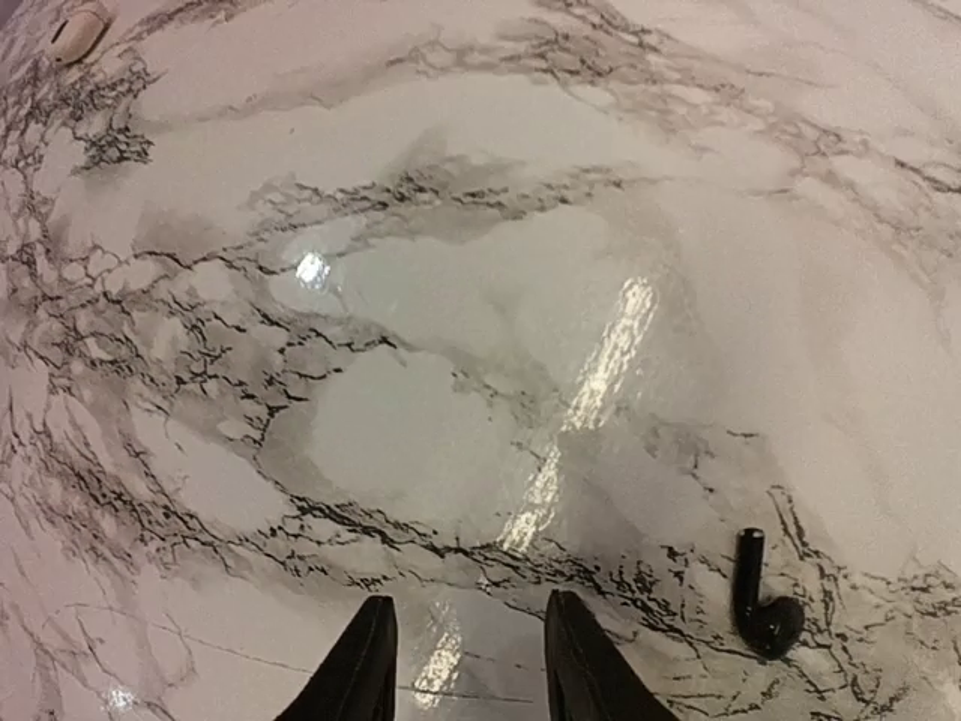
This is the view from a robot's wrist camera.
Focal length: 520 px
* **distance, fingertips to the cream-white charging case seen at (75, 30) (cm):** 38.4
